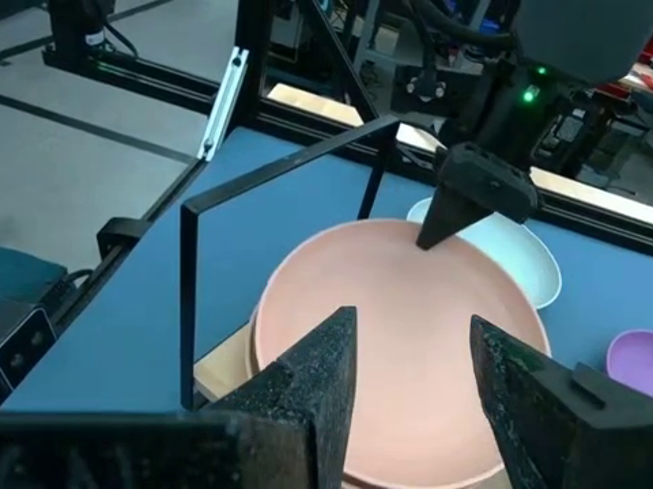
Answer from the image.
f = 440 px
Work out how far pixel (442, 107) is from the camera's viewpoint. Give it in inches. No need to be exact. Answer in JSON. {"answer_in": 12}
Work out which of pixel (578, 141) and pixel (558, 94) is closer to the camera. Answer in JSON. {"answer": "pixel (558, 94)"}
How far is pixel (169, 390) from where the picture was taken in inches? No need to be exact. Answer in JSON. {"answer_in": 13}
I want to know how far pixel (128, 279) is from the camera. Give it in inches. No need to be exact. Answer in JSON. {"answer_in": 15}
Please give distance of pixel (169, 390) from pixel (412, 226). Give it in inches. No need to be exact. Answer in JSON. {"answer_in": 9}
What's the z-distance of pixel (412, 226) from the camera in inches? No need to be exact. Answer in JSON. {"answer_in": 14}
Please determine how far apart pixel (558, 94) and pixel (442, 107) are. Give it in inches. No need to be exact. Answer in JSON. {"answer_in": 3}
